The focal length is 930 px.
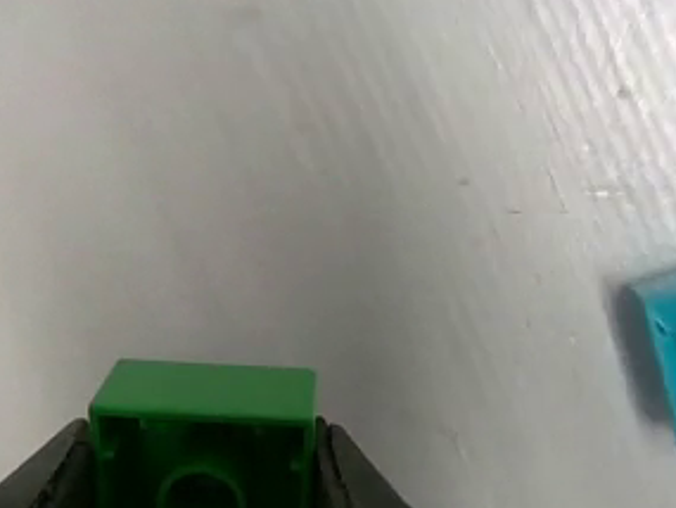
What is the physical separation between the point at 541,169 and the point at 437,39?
3.6 centimetres

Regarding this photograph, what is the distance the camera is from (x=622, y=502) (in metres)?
0.207

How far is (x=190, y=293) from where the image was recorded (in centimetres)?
22.0

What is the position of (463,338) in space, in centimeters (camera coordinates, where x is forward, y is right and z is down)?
(21.0, 2.8, 1.9)

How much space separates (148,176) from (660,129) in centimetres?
11.2

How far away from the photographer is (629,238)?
20.2 cm

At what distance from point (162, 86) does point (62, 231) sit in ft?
0.141

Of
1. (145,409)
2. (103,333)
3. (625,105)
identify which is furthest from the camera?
(103,333)

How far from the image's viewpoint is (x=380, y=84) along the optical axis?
208 mm

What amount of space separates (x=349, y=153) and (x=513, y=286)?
4.6cm

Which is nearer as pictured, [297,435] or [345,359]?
[297,435]

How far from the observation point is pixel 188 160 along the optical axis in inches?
8.56

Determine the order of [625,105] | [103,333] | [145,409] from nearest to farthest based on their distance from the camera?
[145,409] → [625,105] → [103,333]

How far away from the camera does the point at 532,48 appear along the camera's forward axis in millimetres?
202

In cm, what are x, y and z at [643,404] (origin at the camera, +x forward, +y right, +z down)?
(20.4, 6.5, 3.3)

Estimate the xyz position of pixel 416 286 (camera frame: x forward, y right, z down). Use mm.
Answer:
(211, 17, 7)

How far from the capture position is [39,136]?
22.3cm

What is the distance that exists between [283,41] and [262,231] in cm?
4.2

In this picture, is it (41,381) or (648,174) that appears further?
(41,381)

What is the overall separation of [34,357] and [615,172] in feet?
0.471

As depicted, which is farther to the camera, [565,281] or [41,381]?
[41,381]

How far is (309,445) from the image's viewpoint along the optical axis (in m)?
0.130

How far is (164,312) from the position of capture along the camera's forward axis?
22.1 cm
